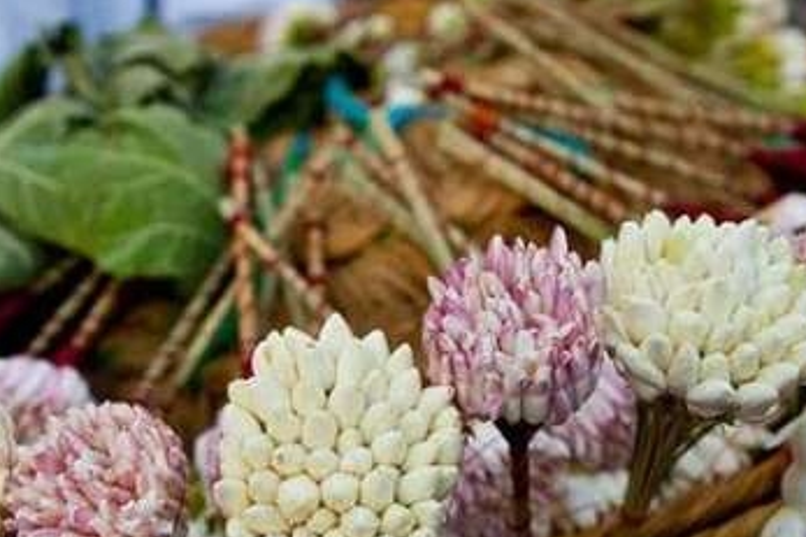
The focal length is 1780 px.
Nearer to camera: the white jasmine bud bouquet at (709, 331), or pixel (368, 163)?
the white jasmine bud bouquet at (709, 331)
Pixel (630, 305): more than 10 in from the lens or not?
yep
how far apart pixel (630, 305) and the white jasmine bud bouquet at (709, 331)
~0.9 in
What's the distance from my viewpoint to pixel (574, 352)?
~18.4 in
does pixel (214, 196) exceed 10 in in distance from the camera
yep
